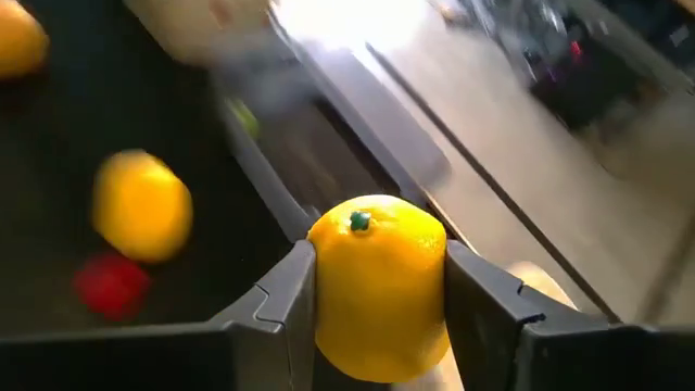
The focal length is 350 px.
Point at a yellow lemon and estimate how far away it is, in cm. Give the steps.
Position in the image: (143, 207)
Endpoints: (107, 240), (174, 174)
Apparent size = sqrt((174 - 107)^2 + (240 - 174)^2) = 94 px
Physical size ≈ 6.1 cm
Distance = focal length * physical size / apparent size = 350 * 6.1 / 94 = 22.7 cm
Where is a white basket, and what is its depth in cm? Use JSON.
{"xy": [185, 23], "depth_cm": 34.1}
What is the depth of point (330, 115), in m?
0.393
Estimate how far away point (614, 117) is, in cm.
254.7
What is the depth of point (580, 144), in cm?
233.5
